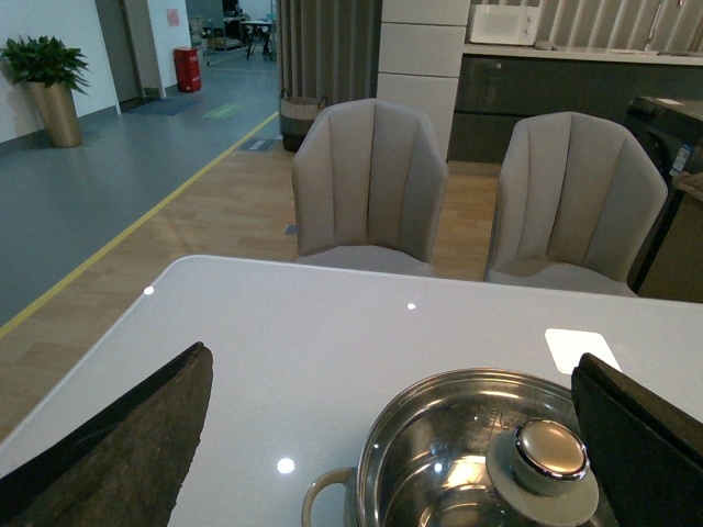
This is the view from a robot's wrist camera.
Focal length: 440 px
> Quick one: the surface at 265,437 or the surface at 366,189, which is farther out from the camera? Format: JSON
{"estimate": "surface at 366,189"}
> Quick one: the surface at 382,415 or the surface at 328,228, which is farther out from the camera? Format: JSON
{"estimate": "surface at 328,228"}
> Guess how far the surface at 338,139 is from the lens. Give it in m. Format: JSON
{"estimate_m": 1.38}
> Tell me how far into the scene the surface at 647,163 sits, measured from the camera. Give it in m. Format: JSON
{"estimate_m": 1.24}
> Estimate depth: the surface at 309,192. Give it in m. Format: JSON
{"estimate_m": 1.39}
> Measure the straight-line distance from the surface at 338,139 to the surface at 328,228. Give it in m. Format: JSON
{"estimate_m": 0.30}
